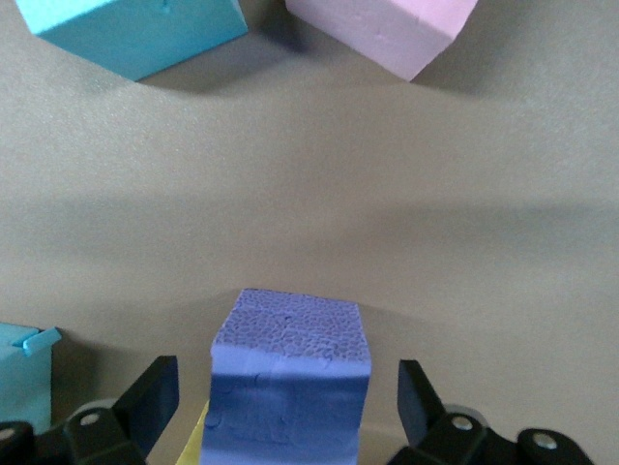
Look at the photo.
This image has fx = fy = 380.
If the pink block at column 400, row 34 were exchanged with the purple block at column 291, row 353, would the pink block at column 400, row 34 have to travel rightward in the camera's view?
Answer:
No
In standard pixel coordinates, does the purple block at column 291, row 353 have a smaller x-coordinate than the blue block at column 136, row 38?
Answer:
No
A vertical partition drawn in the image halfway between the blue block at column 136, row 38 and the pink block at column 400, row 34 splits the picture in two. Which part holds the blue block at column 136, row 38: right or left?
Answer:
Left
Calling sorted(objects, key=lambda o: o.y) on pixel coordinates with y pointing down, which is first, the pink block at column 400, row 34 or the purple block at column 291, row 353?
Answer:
The pink block
